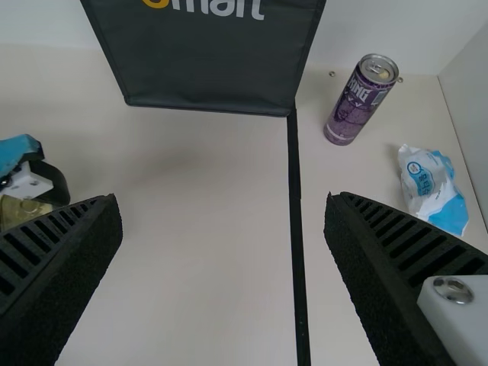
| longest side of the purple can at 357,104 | 6 inches. |
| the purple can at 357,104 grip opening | 2 inches. |
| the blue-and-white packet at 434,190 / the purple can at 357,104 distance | 7 inches. |
